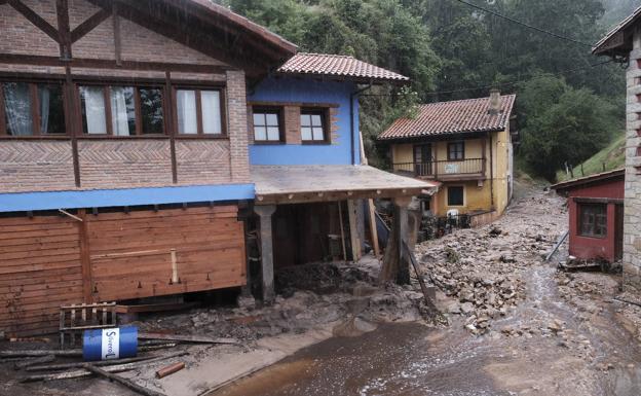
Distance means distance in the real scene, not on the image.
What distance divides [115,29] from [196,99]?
205 centimetres

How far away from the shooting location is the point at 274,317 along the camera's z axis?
32.0 feet

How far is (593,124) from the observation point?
32.3 m

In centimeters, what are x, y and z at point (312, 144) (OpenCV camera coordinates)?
(-24, -168, 1340)

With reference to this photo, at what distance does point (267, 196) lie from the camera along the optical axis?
30.7 feet

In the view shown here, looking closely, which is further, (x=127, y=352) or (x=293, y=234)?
(x=293, y=234)

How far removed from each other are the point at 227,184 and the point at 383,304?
4.85 m

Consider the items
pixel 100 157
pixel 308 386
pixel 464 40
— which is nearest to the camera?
pixel 308 386

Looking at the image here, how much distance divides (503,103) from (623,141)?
763cm

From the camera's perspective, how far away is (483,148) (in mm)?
24781

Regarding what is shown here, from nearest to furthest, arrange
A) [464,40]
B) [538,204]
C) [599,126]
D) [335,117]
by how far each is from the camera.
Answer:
[335,117], [538,204], [599,126], [464,40]

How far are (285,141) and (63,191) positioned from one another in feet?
20.5

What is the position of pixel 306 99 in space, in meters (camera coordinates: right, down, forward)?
(-0.43, -3.07, 13.26)

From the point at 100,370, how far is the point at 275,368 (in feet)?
10.0

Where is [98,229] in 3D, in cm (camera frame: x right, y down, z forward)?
(-465, 67, 890)

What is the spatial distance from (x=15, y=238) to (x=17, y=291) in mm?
1052

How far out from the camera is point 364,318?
10227mm

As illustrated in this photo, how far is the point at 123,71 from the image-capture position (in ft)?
29.1

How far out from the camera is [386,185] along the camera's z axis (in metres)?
10.7

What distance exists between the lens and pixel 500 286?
12.5m

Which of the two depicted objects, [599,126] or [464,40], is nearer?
[599,126]

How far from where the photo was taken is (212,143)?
9.63 metres

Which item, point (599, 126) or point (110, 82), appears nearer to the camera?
point (110, 82)
